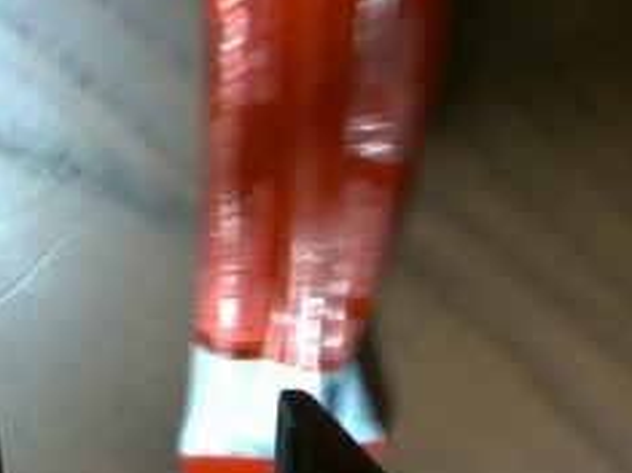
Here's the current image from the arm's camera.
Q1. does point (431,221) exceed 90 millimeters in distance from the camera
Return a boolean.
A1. true

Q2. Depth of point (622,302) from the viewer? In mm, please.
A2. 144

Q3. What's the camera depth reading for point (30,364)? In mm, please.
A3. 150

